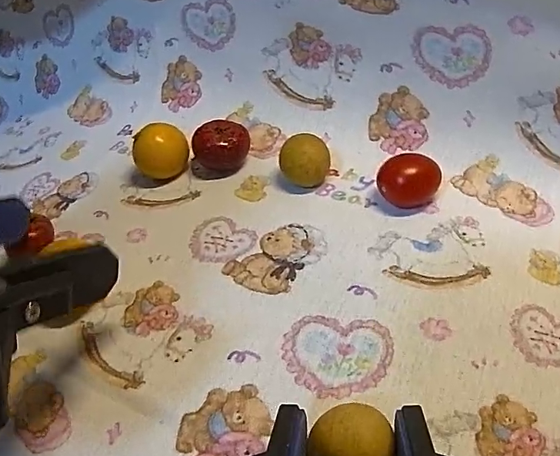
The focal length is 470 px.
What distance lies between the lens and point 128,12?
265 millimetres

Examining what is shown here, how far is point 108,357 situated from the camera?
158 mm

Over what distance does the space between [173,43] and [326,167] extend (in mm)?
133

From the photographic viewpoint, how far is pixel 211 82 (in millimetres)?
265

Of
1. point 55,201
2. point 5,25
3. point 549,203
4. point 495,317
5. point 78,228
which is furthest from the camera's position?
point 5,25

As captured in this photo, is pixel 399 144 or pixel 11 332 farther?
pixel 399 144

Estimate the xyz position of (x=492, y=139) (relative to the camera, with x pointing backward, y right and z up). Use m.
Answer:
(-0.205, 0.098, 0.044)

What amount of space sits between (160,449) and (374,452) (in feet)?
0.222

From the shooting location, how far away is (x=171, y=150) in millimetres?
222

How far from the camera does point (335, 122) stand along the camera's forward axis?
0.238m

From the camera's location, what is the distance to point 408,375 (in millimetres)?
140

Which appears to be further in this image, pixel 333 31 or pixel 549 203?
pixel 333 31

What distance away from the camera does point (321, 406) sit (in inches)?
5.34

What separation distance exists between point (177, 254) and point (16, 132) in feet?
0.718

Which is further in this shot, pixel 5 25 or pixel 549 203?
pixel 5 25

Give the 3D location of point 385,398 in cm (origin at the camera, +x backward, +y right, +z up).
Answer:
(-13.5, 3.2, -5.2)

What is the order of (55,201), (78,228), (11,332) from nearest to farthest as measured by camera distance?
1. (11,332)
2. (78,228)
3. (55,201)

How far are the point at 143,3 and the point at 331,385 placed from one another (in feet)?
0.787

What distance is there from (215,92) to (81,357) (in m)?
0.167

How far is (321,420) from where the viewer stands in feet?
0.365

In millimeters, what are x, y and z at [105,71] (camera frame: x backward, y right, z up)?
(-296, -121, 109)

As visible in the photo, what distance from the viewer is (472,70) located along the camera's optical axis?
19.4cm

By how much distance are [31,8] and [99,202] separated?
0.633 feet
